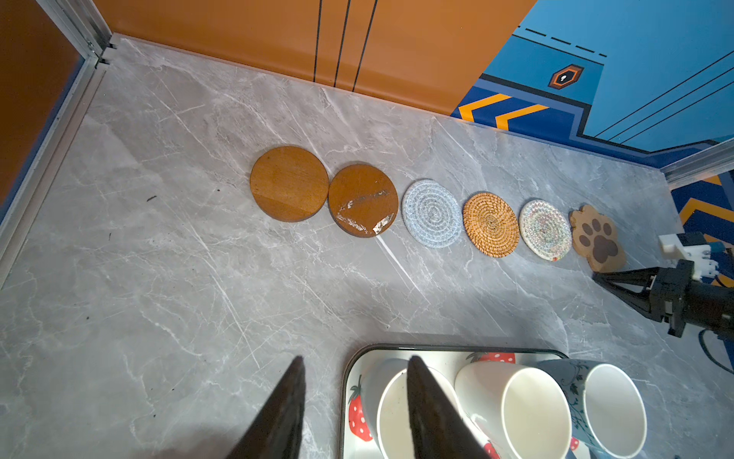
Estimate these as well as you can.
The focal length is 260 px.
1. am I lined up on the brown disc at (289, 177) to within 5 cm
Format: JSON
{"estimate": false}
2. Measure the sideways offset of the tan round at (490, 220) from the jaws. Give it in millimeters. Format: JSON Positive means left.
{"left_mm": -231}
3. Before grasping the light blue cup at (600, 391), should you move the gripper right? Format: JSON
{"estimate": true}
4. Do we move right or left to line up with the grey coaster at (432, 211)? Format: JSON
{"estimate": "right"}
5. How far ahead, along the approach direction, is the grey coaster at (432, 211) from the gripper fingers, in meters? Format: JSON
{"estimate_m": 0.317}
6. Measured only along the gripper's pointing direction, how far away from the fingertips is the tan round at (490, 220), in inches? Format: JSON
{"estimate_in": 13.0}
